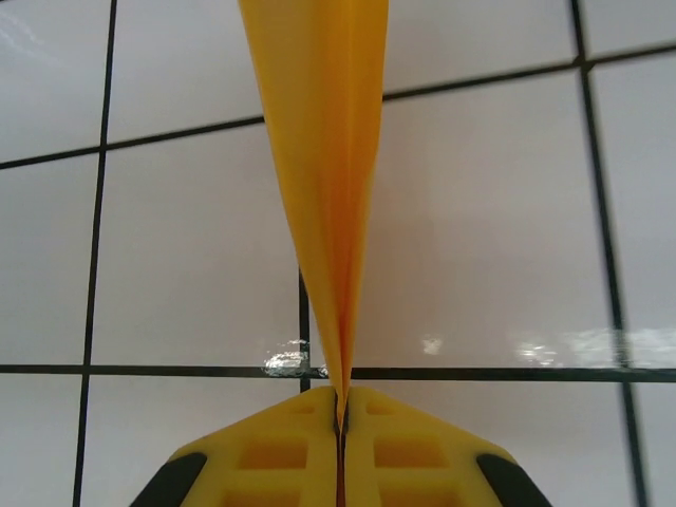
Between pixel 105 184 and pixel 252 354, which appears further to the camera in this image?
pixel 105 184

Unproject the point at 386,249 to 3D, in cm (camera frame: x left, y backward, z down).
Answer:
(-1.8, -14.7, -0.2)

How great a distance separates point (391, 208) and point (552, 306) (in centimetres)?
6.1

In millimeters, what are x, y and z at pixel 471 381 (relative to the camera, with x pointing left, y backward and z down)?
(-43, -132, 40)

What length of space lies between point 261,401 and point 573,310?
0.358ft

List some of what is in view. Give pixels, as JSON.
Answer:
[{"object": "paper plane", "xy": [322, 158]}]

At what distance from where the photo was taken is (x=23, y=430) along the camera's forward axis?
181mm

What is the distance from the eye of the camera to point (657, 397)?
117 mm

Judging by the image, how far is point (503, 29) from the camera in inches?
5.77

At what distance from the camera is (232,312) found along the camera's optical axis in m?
0.160

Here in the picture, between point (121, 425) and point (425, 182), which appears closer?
point (425, 182)

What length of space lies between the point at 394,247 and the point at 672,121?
93 mm

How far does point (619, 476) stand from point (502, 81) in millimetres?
128

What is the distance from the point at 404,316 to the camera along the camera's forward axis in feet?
0.464

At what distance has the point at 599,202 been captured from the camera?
0.129m

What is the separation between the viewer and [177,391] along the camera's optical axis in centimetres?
16.2

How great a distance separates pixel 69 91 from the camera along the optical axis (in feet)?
0.674

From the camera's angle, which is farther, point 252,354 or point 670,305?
point 252,354
